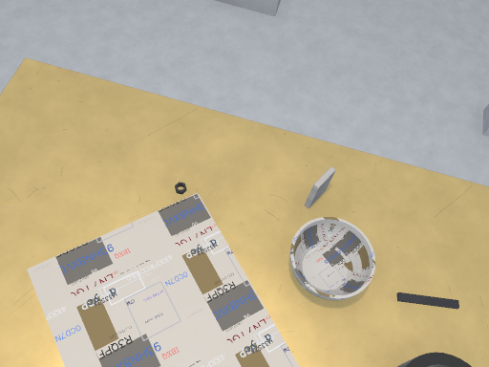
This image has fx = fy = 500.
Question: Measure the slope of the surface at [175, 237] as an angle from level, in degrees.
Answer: 0

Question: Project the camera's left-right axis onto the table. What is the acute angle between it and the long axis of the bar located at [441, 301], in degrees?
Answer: 6

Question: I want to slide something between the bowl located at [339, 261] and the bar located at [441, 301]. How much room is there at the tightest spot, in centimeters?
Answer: 4.8

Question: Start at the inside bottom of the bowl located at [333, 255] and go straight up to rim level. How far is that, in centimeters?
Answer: 3.8

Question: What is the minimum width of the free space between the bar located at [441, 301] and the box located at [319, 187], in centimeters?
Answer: 14.2

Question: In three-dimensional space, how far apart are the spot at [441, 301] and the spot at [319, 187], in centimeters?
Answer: 19.1

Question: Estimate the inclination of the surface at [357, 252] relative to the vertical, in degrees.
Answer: 27

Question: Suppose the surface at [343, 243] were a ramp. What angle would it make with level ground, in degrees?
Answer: 56

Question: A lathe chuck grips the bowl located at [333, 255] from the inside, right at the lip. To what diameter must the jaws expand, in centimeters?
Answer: 8.8

